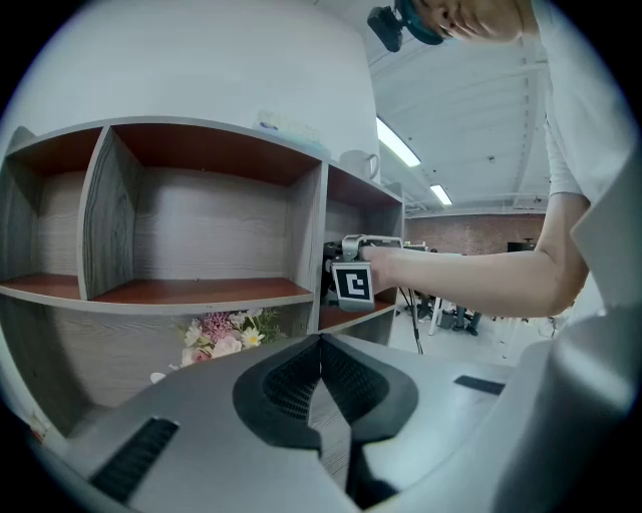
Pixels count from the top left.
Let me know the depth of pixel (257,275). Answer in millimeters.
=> Its depth is about 293 millimeters.
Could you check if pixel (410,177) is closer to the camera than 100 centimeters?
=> no
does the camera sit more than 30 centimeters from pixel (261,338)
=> no
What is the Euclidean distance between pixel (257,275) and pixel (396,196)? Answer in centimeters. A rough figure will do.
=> It comes to 37 centimeters.
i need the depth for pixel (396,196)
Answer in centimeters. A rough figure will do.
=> It's about 33 centimeters away.
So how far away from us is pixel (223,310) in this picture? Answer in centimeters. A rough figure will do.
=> Maybe 15 centimeters.
